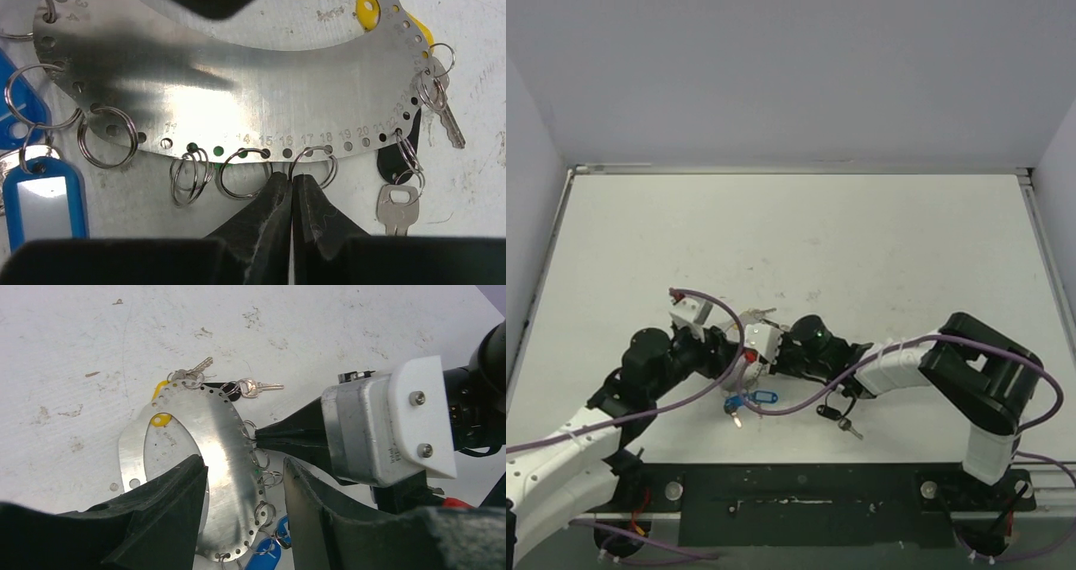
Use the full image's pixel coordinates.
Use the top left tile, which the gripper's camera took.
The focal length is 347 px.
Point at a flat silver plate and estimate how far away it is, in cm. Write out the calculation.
Location: (227, 101)
Endpoints: (63, 65), (425, 51)
Span in the image = √((425 − 63)² + (65 − 51)²) = 362 px
Actual span ≈ 16.2 cm
Depth = focal length × actual span / span in the image = 347 × 16.2 / 362 = 15.5 cm
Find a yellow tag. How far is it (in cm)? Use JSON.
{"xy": [369, 7], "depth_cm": 17.5}
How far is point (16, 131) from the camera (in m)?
0.120
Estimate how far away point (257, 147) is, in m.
0.146
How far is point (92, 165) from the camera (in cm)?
12.8
